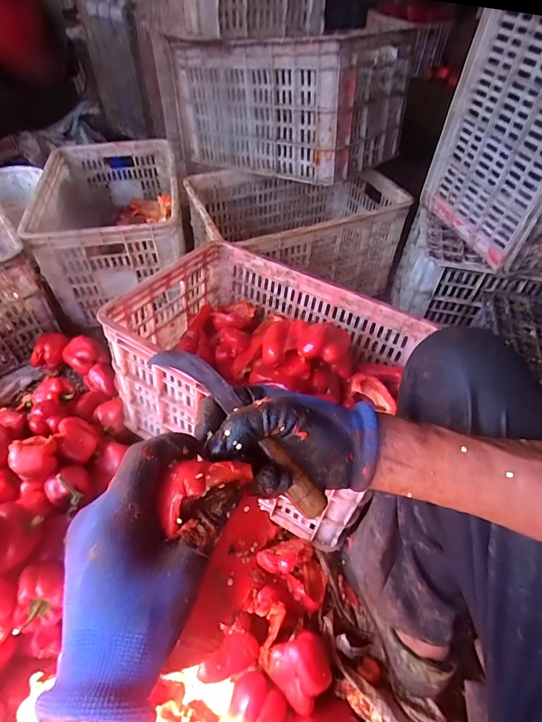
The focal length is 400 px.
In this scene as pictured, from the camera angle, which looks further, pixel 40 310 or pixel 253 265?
pixel 40 310

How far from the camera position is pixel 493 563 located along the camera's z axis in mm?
358

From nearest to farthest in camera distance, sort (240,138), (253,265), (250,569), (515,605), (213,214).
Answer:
1. (250,569)
2. (515,605)
3. (253,265)
4. (240,138)
5. (213,214)

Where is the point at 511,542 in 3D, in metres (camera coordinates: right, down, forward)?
(0.213, 0.161, 0.360)

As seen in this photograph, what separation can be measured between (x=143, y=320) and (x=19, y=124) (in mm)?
946

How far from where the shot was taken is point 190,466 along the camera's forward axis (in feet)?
0.865

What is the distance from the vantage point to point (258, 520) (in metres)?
0.316

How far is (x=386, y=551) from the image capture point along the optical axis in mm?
538

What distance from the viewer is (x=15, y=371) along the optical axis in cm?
96.7

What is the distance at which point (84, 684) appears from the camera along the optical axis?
19.8 centimetres

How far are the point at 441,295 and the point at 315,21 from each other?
0.715 meters

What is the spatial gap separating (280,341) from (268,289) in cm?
19.2

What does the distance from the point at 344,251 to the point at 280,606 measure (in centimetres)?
81.8

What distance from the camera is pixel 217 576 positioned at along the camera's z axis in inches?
11.17

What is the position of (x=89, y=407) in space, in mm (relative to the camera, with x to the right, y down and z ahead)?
(-409, 105, 897)

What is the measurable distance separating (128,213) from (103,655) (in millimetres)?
1328

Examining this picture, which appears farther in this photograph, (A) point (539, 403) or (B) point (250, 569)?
(A) point (539, 403)

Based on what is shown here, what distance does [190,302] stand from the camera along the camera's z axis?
0.877 m

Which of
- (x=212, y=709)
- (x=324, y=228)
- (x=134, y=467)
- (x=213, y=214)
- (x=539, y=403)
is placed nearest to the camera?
(x=134, y=467)

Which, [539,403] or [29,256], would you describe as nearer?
[539,403]

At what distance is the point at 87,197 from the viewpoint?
1247 millimetres

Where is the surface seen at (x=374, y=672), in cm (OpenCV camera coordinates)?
(15.4, 46.5, 59.9)

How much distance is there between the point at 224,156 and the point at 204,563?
1.129 metres
